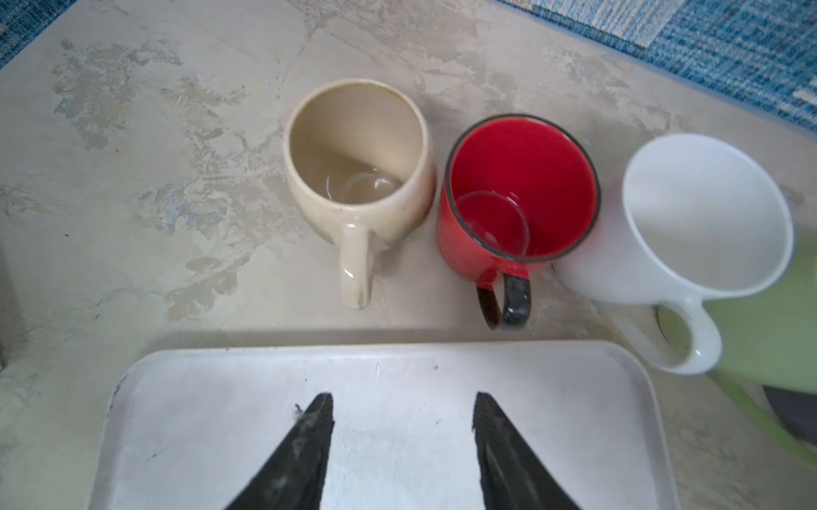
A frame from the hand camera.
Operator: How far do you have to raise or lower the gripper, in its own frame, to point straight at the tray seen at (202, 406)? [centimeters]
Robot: For the arm to point straight at the tray seen at (202, 406), its up/down shift in the gripper frame is 10.0 centimeters down.
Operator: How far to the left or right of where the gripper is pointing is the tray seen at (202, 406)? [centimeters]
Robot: 14.4 centimeters to the left to line up with the tray seen at (202, 406).
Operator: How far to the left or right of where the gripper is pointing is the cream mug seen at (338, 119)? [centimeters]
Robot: 4.2 centimeters to the left to line up with the cream mug seen at (338, 119).
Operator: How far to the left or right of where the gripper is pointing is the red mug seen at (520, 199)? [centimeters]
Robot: 9.8 centimeters to the right to line up with the red mug seen at (520, 199).
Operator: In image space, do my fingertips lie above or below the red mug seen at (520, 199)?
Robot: In the image, the fingertips are below the red mug seen at (520, 199).
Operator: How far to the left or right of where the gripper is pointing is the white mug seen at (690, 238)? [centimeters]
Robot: 18.5 centimeters to the right to line up with the white mug seen at (690, 238).
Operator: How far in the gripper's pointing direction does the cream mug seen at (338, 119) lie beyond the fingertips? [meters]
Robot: 0.153 meters in the pointing direction.
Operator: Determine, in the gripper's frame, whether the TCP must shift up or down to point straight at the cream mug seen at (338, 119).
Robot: In the gripper frame, pointing straight at the cream mug seen at (338, 119) requires the gripper to move up.
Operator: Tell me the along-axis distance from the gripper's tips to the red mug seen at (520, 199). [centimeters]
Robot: 16.4 centimeters in the pointing direction.
